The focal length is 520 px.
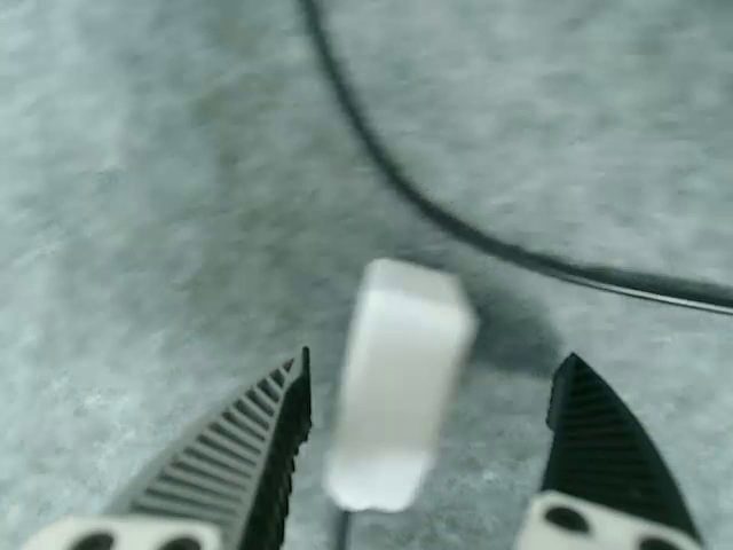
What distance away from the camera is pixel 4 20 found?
12.6cm

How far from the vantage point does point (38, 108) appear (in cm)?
13.0

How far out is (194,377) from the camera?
14.2cm

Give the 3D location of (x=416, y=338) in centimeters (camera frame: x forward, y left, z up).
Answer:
(10.8, -1.1, -1.3)

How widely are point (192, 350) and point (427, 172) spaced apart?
7.8 centimetres

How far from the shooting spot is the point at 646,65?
0.107 meters

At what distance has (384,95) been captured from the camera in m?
0.117

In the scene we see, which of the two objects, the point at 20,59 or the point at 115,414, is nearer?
the point at 20,59

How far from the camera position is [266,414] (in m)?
0.099

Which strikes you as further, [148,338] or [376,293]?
[148,338]

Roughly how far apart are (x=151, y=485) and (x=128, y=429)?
76 mm

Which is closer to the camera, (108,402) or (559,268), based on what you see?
(559,268)

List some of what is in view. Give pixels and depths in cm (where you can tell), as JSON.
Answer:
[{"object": "black cord", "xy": [455, 227]}, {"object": "white two-prong plug", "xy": [395, 401], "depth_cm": 11.2}]

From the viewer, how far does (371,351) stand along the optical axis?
0.110 m

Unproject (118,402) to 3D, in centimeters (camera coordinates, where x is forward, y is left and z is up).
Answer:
(14.8, 7.0, -3.6)

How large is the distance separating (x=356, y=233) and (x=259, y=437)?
5.4cm

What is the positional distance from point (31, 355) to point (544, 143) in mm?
148

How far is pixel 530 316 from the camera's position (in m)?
0.124
